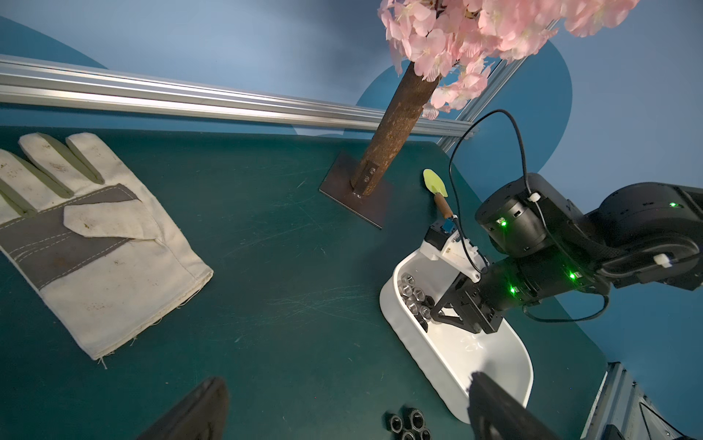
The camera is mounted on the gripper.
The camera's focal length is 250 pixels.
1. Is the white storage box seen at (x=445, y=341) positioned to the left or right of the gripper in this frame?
right
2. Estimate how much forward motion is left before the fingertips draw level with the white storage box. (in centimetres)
roughly 22.2 centimeters
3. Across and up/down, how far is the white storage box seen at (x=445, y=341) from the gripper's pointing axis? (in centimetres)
15.9 centimeters to the right and 23.5 centimeters down
